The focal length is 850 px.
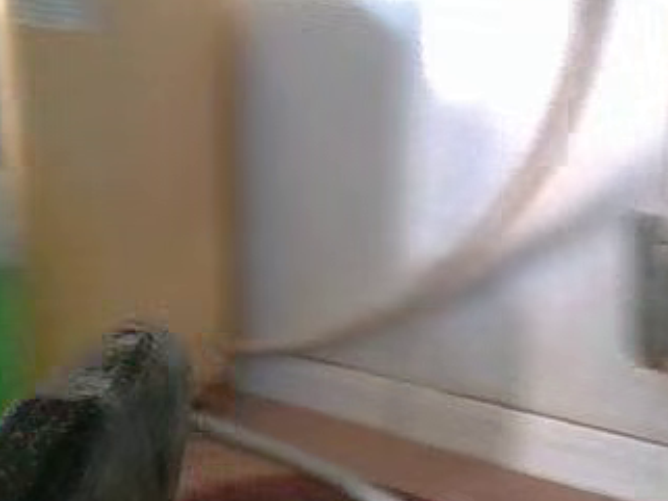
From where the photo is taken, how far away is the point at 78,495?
0.214 feet

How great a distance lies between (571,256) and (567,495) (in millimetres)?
129

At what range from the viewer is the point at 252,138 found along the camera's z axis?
1.758ft

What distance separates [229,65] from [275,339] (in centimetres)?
17.4

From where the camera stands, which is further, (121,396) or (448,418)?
(448,418)

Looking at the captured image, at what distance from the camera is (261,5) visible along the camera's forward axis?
0.521 m

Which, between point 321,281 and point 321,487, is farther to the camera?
point 321,281

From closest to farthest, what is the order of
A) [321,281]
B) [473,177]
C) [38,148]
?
[38,148], [473,177], [321,281]

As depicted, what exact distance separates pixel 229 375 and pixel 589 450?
24.6 centimetres

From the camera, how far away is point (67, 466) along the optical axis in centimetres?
6.7

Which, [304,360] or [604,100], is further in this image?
[304,360]

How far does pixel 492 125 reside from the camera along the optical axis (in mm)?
447

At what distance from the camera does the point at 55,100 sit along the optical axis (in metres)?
0.405

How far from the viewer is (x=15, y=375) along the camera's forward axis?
35.6 cm

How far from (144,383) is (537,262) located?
37.8 centimetres

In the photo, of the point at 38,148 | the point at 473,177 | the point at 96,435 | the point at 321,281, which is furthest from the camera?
the point at 321,281

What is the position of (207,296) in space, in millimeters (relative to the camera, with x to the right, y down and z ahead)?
(-78, 29, 517)

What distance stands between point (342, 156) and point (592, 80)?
0.153 metres

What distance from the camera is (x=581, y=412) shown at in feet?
1.446

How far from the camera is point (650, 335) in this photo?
0.344 m

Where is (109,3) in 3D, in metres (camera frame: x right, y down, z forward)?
(-0.110, -0.120, 0.427)

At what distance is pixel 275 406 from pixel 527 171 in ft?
0.737

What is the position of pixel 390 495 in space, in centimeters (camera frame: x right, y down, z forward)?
(2.9, 12.8, 42.6)
